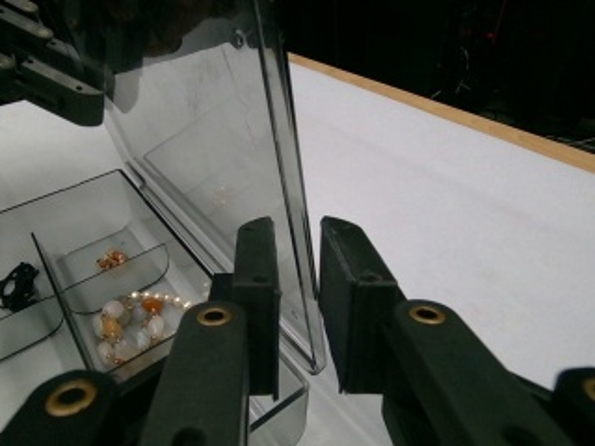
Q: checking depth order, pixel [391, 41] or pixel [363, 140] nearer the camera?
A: pixel [363, 140]
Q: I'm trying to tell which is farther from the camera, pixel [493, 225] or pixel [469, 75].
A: pixel [469, 75]
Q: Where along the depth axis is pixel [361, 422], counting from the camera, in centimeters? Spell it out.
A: seventeen centimetres
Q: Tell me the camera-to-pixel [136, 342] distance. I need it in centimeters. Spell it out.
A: eighteen centimetres
